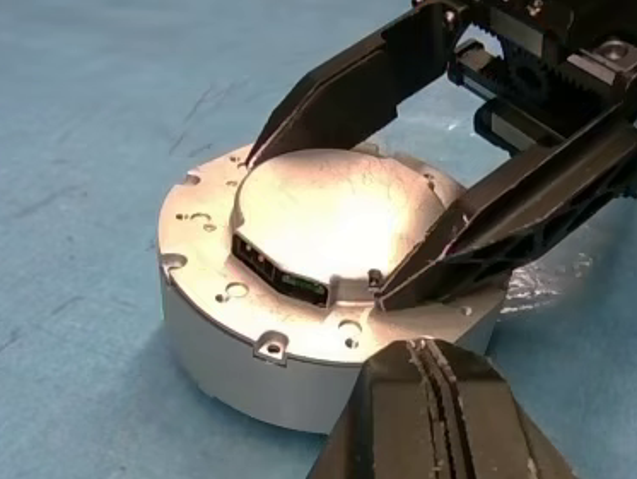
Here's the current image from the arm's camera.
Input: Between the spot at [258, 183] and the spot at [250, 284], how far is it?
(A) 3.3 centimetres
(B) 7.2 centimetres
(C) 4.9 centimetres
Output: (A) 3.3 centimetres
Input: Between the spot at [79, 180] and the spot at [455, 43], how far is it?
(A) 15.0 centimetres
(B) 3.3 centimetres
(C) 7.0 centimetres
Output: (A) 15.0 centimetres
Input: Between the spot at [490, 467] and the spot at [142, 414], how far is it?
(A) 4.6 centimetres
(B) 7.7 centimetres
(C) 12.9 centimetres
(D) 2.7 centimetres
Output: (C) 12.9 centimetres
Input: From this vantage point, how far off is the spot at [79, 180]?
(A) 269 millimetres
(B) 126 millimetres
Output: (A) 269 millimetres
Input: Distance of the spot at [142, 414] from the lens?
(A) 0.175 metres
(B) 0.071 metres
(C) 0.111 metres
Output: (A) 0.175 metres
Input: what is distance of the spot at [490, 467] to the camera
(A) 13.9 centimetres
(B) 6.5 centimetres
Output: (B) 6.5 centimetres
